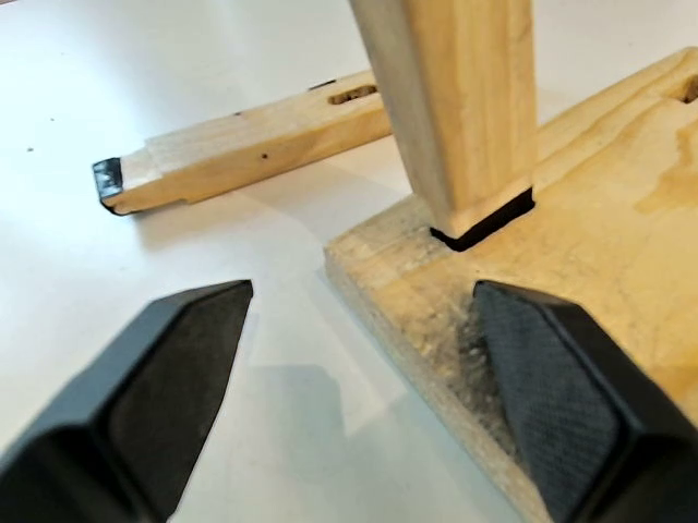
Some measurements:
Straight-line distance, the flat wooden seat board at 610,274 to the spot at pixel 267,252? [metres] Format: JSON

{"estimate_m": 0.13}

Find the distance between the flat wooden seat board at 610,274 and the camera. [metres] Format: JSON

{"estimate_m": 0.10}

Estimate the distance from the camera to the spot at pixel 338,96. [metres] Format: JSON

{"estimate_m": 0.19}

